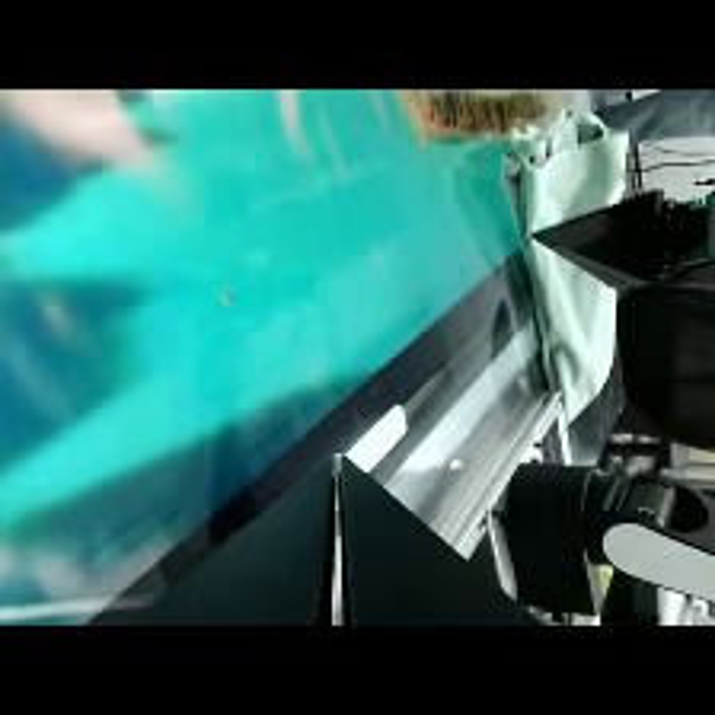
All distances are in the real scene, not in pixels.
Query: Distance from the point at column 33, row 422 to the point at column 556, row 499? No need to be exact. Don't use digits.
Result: Twenty inches
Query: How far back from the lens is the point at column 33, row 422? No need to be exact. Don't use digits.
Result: Fourteen inches
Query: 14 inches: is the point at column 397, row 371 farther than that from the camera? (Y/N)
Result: Y
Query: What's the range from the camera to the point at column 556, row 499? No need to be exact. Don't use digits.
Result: Twenty-eight inches
